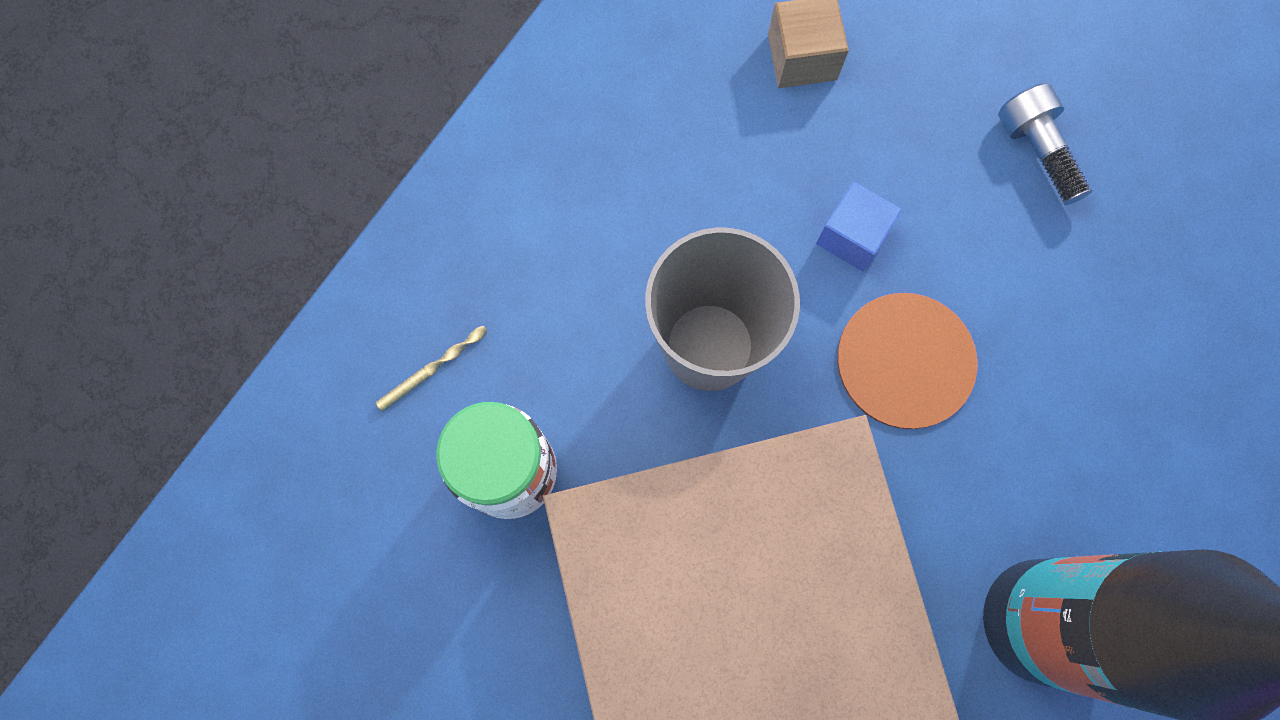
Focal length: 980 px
Input: Is point (1175, 572) farther from the camera than the cube at pixel (807, 42), or is it the other way around?
[A] the cube at pixel (807, 42)
[B] point (1175, 572)
Output: [A]
Input: Can you tell if the coaster at pixel (907, 361) is more than 100cm away from the camera?
[A] No
[B] Yes
Output: [A]
Input: Please report the distance between the lens and the cup at pixel (721, 306).
[A] 33cm
[B] 65cm
Output: [B]
Input: What's the camera-distance offset of point (839, 219) beyond point (1046, 632)?
[A] 12cm
[B] 7cm
[C] 35cm
[D] 20cm
Output: [A]
Input: What's the camera depth reading for point (1269, 383)?
[A] 275cm
[B] 65cm
[C] 31cm
[D] 133cm
Output: [B]
